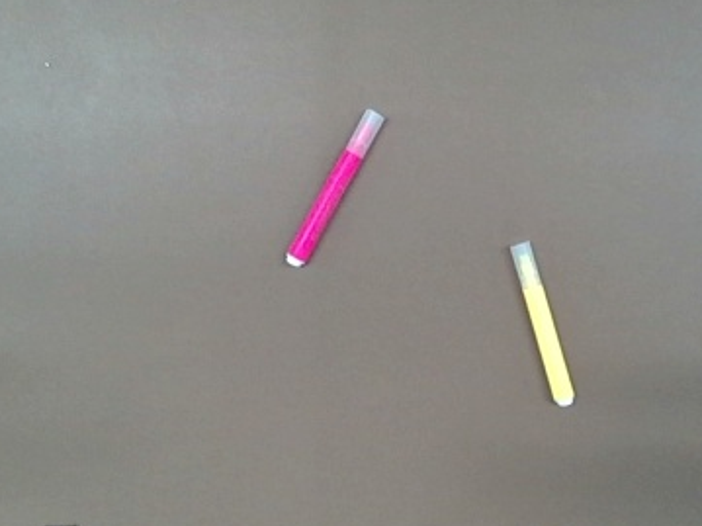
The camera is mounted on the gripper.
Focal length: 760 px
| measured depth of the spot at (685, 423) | 58.7 centimeters |
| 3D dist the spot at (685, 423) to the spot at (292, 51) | 42.2 centimeters |
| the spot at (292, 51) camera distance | 58.3 centimeters |
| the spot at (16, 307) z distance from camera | 61.5 centimeters |
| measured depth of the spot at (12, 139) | 60.3 centimeters |
